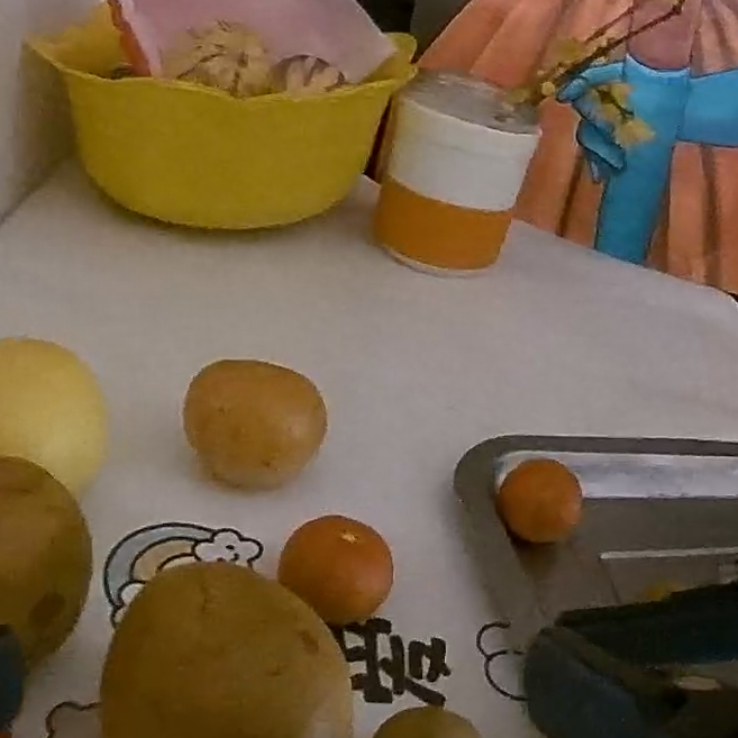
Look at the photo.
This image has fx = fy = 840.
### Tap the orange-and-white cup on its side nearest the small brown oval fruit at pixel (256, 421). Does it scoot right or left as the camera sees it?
Right

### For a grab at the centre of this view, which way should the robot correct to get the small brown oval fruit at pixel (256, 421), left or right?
Left

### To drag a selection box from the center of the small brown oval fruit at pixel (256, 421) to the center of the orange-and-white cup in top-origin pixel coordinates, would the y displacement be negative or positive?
Negative

